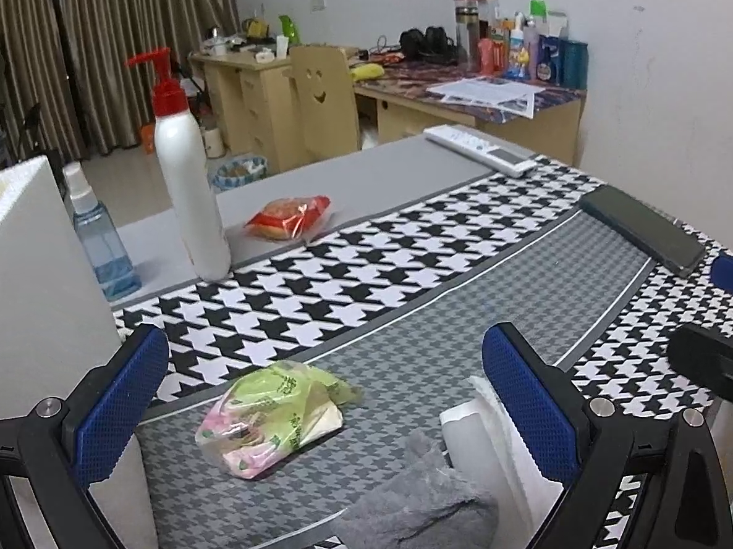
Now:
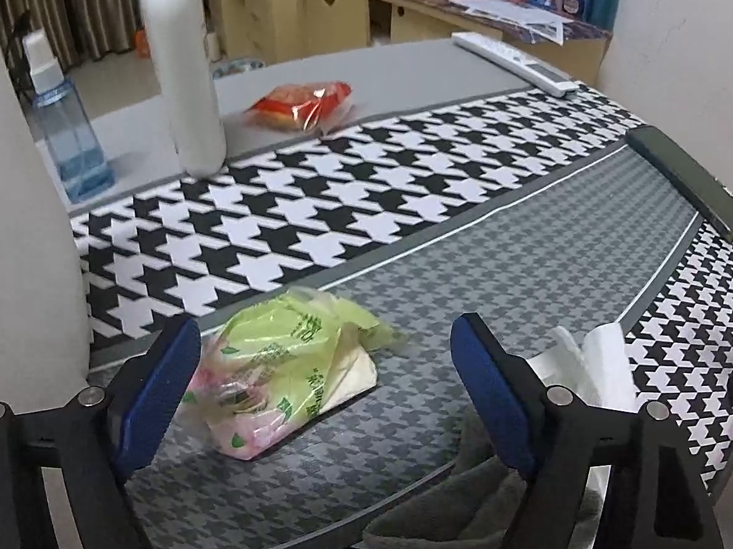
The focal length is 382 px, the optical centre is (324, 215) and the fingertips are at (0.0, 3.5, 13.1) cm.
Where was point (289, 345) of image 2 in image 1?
[275, 397]
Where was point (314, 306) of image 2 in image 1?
[293, 372]
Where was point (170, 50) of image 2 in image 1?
[181, 186]
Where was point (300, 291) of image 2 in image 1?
[285, 363]
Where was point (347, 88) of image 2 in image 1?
[326, 200]
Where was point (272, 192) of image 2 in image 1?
[268, 292]
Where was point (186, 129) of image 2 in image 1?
[198, 246]
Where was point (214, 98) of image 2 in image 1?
[219, 217]
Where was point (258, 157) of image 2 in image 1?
[256, 264]
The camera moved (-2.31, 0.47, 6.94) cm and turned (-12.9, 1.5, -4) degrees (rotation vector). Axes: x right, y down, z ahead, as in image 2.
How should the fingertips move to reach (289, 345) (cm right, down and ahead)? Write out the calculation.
In image 1: (275, 397)
Lens distortion: too large to triangulate
Depth ≈ 12.9 cm
Right of the camera ≈ -1.2 cm
Down from the camera ≈ 4.6 cm
From the fingertips = (right, down, depth) - fingertips = (-1.2, 4.6, 12.9) - (0.0, 3.5, 13.1) = (-1.2, 1.1, -0.2) cm
Between the fingers? maybe
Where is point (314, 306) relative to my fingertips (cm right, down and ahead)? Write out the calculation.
In image 1: (293, 372)
Lens distortion: too large to triangulate
Depth ≈ 13.8 cm
Right of the camera = (x - centre x) · depth / focal length = (314 - 324) · 13.8 / 382 = -0.4 cm
Down from the camera = (y - centre y) · depth / focal length = (306 - 215) · 13.8 / 382 = 3.3 cm
From the fingertips = (right, down, depth) - fingertips = (-0.4, 3.3, 13.8) - (0.0, 3.5, 13.1) = (-0.4, -0.2, 0.7) cm
Between the fingers? maybe
